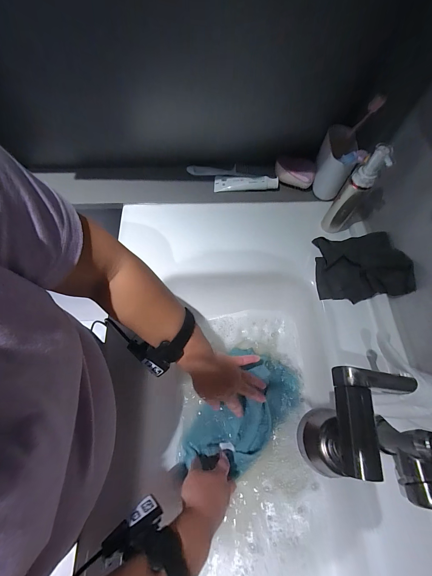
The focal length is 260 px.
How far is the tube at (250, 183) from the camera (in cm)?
57.2
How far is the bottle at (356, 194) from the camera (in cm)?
45.9
